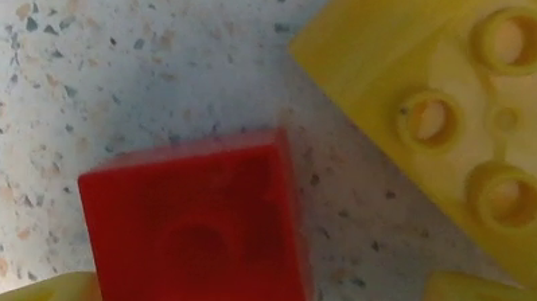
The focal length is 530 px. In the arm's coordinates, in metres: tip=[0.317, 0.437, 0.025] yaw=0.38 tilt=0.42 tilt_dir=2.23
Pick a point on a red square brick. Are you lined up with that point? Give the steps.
Red square brick: pixel (195, 245)
Where the gripper would land: (261, 297)
Error right in the picture ≈ -0.007 m
Error up in the picture ≈ 0.014 m
Picture right, in the arm's axes = (cos(yaw), sin(yaw)) = (cos(0.38), sin(0.38)) = (0.929, 0.371)
Picture up, in the arm's axes = (-sin(yaw), cos(yaw)) = (-0.371, 0.929)
Move = error right × picture right + error up × picture up = -0.007 × (0.929, 0.371) + 0.014 × (-0.371, 0.929) = (-0.012, 0.010) m
Goal = tip + move = (0.317, 0.437) + (-0.012, 0.010) = (0.305, 0.447) m
Distance to move = √((-0.012)² + 0.010²) = 0.016 m
Lined up (within 0.02 m)? 0.016 < 0.02, so yes
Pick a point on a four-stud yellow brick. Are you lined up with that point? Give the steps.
Four-stud yellow brick: pixel (487, 104)
Where the gripper would land: (261, 297)
Error right in the picture ≈ 0.035 m
Error up in the picture ≈ 0.034 m
Picture right, in the arm's axes = (cos(yaw), sin(yaw)) = (cos(0.38), sin(0.38)) = (0.929, 0.371)
Picture up, in the arm's axes = (-sin(yaw), cos(yaw)) = (-0.371, 0.929)
Move = error right × picture right + error up × picture up = 0.035 × (0.929, 0.371) + 0.034 × (-0.371, 0.929) = (0.020, 0.045) m
Goal = tip + move = (0.317, 0.437) + (0.020, 0.045) = (0.337, 0.482) m
Distance to move = √(0.020² + 0.045²) = 0.049 m
Lined up (within 0.02 m)? 0.049 ≥ 0.02, so no
